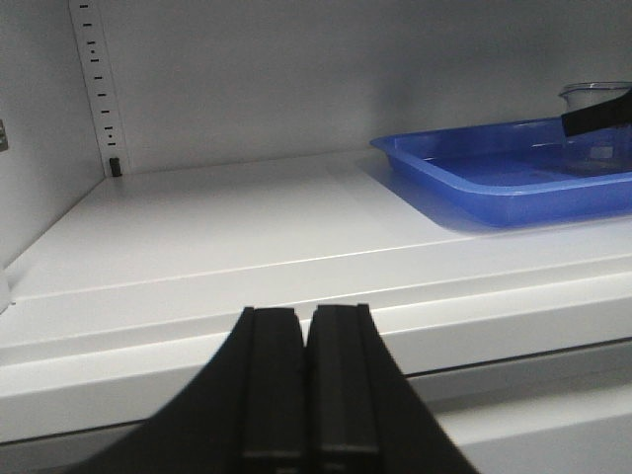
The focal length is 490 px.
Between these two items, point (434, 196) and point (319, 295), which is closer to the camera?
point (319, 295)

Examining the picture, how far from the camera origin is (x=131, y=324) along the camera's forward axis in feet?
0.79

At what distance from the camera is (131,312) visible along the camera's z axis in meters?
0.25

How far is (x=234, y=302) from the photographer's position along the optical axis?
256 millimetres

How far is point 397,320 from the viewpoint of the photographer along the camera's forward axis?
9.27 inches

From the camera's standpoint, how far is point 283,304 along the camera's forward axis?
250mm

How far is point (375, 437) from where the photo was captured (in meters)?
0.07

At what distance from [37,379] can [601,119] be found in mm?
443

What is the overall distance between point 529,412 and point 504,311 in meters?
0.06

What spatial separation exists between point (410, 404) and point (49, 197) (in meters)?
0.42

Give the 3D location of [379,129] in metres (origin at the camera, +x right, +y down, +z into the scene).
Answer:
(0.100, -0.115, 0.652)

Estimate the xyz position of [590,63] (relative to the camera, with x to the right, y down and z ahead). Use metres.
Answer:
(0.393, -0.210, 0.678)

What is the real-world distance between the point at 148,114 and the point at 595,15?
605mm

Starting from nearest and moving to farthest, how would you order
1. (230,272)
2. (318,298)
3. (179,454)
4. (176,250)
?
(179,454), (318,298), (230,272), (176,250)

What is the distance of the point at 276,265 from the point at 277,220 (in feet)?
0.29

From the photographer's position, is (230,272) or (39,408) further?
(230,272)

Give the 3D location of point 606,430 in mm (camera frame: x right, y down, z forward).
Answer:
(158, 112, 257)

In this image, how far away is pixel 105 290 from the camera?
0.28 meters

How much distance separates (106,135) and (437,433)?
0.60 meters

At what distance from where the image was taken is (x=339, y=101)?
63.4 cm

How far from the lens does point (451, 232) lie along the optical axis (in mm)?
323

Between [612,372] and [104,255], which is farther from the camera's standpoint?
[104,255]

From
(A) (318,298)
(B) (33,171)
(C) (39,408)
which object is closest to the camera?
(C) (39,408)
